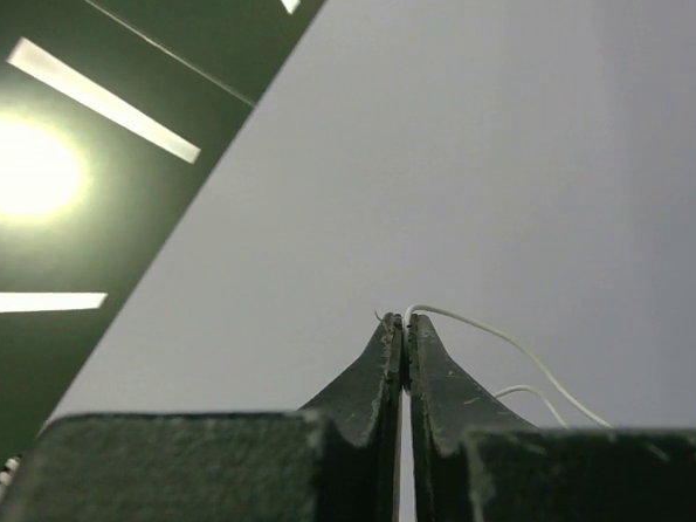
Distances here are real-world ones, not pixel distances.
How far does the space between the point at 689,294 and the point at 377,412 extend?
0.644 meters

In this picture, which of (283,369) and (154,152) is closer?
(283,369)

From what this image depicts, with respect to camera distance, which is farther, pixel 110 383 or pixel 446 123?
pixel 110 383

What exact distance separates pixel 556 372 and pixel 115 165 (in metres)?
1.923

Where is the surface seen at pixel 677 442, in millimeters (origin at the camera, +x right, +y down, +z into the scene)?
(22, 12, 32)

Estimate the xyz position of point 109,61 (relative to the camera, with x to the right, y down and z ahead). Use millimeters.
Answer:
(-811, -685, 1827)

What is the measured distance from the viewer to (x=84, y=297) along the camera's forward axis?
2.312 metres

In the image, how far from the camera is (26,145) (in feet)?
5.709

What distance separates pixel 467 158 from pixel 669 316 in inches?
12.51

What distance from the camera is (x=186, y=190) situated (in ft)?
7.994

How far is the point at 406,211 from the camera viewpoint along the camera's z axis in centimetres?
63.5

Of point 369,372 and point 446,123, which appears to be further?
point 446,123

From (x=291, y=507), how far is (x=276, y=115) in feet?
2.212

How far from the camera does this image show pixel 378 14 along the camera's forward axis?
649 millimetres

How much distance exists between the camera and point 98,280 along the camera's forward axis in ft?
7.592

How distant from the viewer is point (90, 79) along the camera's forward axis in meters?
1.807

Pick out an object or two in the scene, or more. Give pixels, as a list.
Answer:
- white strand (549, 376)

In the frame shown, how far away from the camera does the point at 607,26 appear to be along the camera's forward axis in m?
0.599
